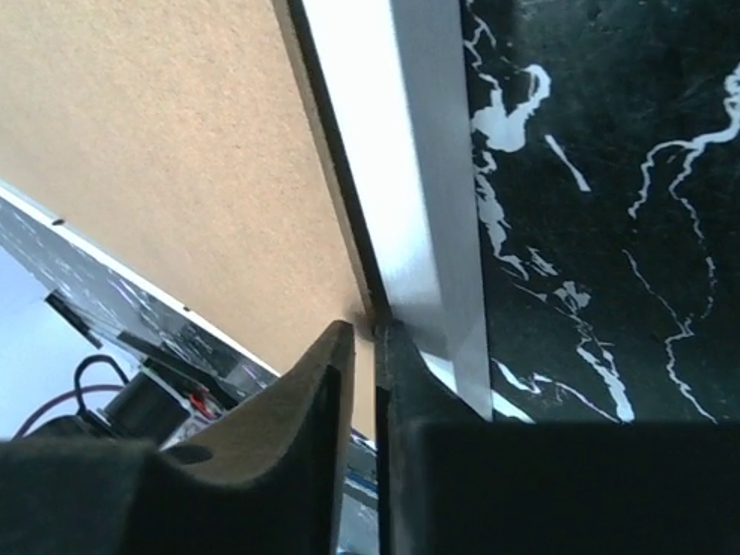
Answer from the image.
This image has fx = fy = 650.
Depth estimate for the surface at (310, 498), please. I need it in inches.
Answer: 3.4 in
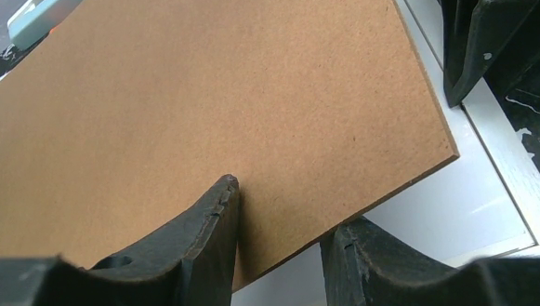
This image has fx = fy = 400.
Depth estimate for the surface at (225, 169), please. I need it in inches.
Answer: 6.7 in
